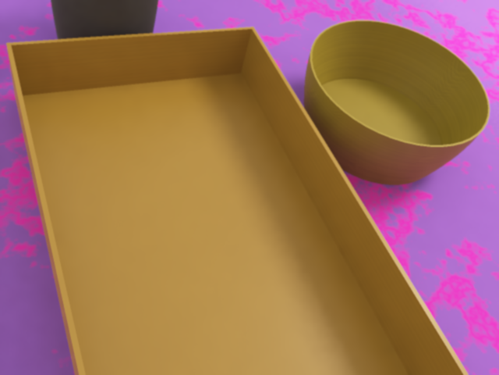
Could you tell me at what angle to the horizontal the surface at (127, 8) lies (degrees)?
88
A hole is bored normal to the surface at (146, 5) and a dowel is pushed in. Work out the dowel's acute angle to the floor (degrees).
2
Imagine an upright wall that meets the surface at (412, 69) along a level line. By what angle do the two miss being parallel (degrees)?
13
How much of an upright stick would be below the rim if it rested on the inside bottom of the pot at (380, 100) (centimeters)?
5
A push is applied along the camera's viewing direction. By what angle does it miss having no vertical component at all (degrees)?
49
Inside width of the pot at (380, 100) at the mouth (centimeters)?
14
